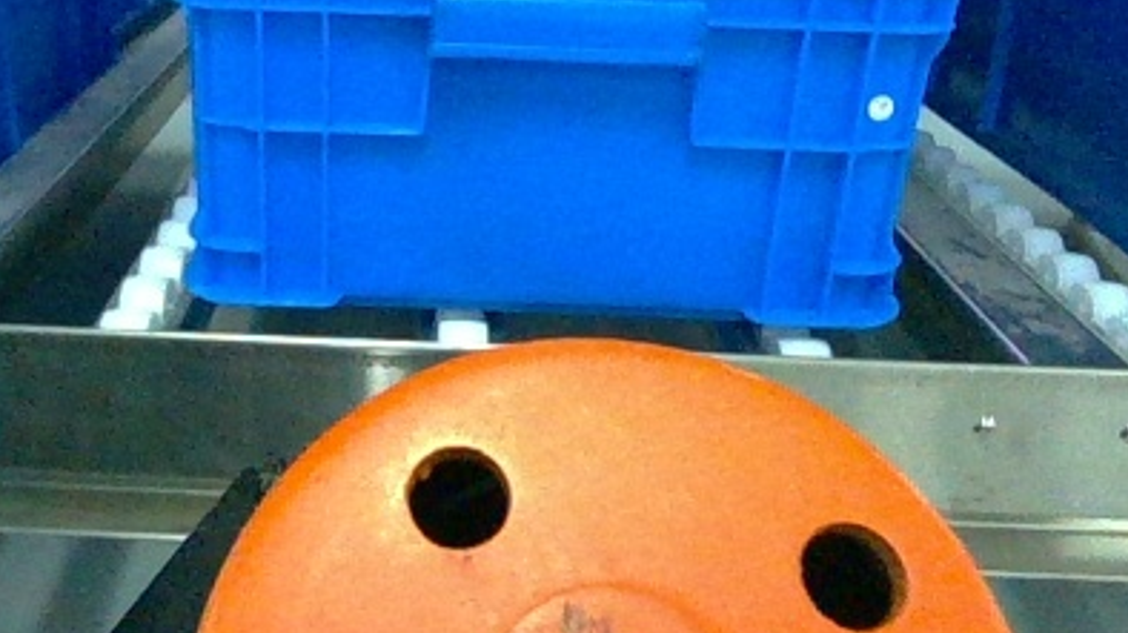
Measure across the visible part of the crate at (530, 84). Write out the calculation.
Real size ~ 29.5 cm
Endpoints: (196, 71), (919, 100)
Size in the image = sqrt((919 - 196)**2 + (100 - 71)**2) = 724 px
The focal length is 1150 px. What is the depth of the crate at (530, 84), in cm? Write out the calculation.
Distance = focal length * real size / size in the image = 1150 * 29.5 / 724 = 46.9 cm
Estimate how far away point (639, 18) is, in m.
0.44
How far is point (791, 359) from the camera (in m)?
0.45
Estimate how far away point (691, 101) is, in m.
0.46
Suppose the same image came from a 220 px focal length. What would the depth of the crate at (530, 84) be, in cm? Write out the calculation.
Distance = focal length * real size / size in the image = 220 * 29.5 / 724 = 9.0 cm
